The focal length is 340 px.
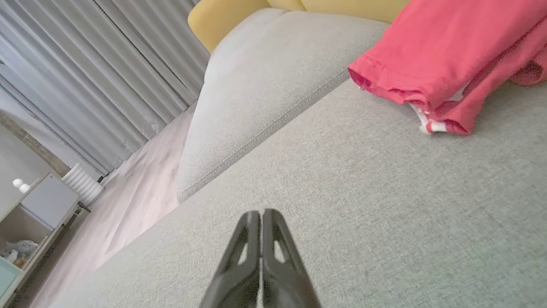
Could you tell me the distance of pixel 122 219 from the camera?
6.704 feet

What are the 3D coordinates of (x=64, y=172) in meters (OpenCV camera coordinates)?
(-2.004, 0.168, 3.116)

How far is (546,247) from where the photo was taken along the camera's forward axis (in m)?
0.147

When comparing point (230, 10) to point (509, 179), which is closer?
point (509, 179)

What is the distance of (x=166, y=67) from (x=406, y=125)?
3.601 m

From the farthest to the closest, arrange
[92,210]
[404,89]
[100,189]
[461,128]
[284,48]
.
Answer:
[100,189] > [92,210] > [284,48] > [404,89] > [461,128]

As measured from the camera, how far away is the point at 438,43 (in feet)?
0.860

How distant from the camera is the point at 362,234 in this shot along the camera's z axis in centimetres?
20.9

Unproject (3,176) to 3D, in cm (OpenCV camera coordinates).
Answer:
(-230.5, 18.5, 271.7)

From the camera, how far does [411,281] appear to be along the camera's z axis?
0.555ft

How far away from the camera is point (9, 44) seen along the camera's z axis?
326.8cm

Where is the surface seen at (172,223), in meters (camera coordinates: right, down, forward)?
(-0.132, 0.091, 0.426)

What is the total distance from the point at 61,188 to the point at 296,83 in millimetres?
2863

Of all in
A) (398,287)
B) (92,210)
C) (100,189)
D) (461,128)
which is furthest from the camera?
(100,189)

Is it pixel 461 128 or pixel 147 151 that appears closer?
pixel 461 128

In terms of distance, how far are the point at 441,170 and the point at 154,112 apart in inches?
148.90

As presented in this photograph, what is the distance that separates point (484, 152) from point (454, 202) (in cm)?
3.9

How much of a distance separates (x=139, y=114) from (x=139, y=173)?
3.770 ft

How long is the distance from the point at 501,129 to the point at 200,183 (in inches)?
20.70

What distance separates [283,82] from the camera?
67.1 cm

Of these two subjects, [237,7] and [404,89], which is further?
[237,7]

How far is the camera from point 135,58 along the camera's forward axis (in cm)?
347.7

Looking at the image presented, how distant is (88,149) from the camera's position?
374.6cm
